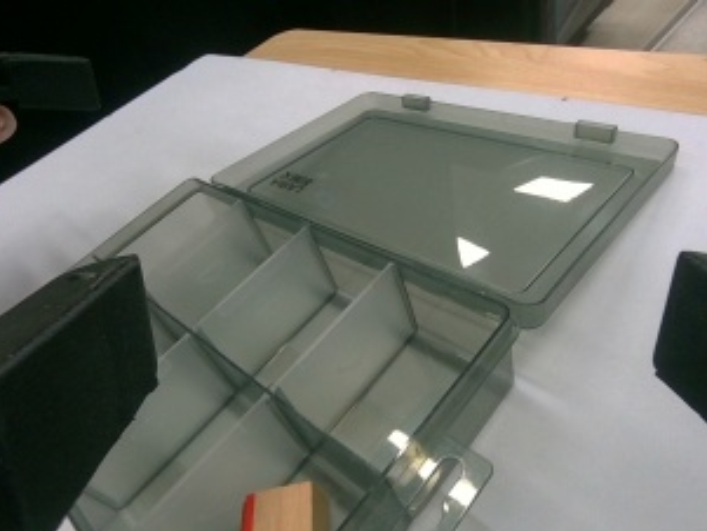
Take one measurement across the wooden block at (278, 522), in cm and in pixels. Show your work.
Physical size ~ 2.6 cm
Edge pixels: (243, 522), (327, 522)
Size in the image = 327 - 243 = 84 px
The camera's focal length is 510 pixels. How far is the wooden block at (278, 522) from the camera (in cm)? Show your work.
Distance = focal length * physical size / size in the image = 510 * 2.6 / 84 = 15.8 cm
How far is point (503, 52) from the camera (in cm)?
41.1
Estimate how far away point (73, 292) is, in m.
0.07
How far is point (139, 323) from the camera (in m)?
0.08
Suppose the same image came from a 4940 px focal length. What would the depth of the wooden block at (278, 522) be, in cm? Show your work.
Distance = focal length * physical size / size in the image = 4940 * 2.6 / 84 = 152.9 cm
